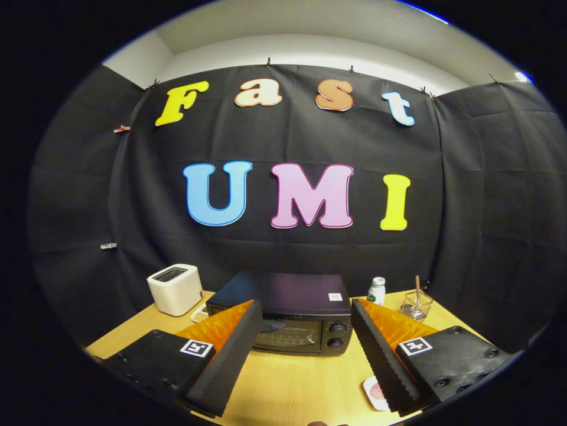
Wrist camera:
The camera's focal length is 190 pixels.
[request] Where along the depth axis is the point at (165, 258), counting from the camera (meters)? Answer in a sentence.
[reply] The camera is separated from the point at (165, 258) by 0.81 metres.
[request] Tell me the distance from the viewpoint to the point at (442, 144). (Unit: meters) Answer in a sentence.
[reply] The depth of the point at (442, 144) is 0.87 metres.
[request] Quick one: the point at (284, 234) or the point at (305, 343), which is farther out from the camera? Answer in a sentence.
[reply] Of the two, the point at (305, 343) and the point at (284, 234), the farther is the point at (284, 234).
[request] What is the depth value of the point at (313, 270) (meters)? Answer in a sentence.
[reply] From the viewpoint of this photo, the point at (313, 270) is 0.84 metres away.
